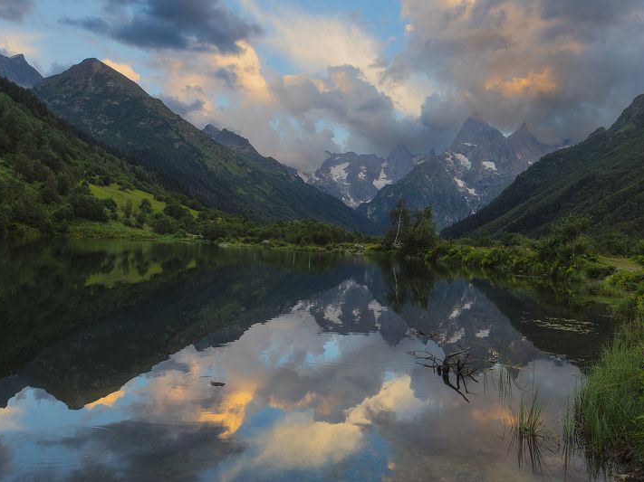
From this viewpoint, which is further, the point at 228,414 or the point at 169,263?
the point at 169,263

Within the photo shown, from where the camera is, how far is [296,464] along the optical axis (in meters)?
12.1

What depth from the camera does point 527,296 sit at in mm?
49631

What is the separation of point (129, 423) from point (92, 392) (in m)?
3.62

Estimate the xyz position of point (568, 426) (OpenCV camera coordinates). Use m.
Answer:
(7.84, 5.91, 13.69)

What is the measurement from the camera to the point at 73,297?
35108 millimetres

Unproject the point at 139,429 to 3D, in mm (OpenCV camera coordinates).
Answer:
(-5630, 5818, 13768)

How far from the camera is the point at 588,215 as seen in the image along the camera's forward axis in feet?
229

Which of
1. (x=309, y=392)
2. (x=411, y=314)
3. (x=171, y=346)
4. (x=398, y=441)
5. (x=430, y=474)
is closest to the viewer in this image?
(x=430, y=474)

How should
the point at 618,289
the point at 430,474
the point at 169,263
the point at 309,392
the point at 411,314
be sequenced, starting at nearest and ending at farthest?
the point at 430,474, the point at 309,392, the point at 411,314, the point at 618,289, the point at 169,263

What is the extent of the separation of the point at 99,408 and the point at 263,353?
953cm

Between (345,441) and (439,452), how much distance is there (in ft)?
9.40

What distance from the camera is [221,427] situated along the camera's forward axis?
46.6 ft

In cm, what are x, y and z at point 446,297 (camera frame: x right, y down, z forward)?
(1366, 625, 4746)

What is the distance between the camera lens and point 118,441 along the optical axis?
509 inches

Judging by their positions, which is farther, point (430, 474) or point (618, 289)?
point (618, 289)

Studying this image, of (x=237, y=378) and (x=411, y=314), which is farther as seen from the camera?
(x=411, y=314)

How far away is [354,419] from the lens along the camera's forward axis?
1553 cm

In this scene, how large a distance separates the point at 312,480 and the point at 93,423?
758 cm

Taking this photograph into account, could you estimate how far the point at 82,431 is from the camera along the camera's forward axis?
13544 mm

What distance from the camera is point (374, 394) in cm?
1823

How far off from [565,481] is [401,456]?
4319 mm

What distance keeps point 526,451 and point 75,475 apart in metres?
12.4
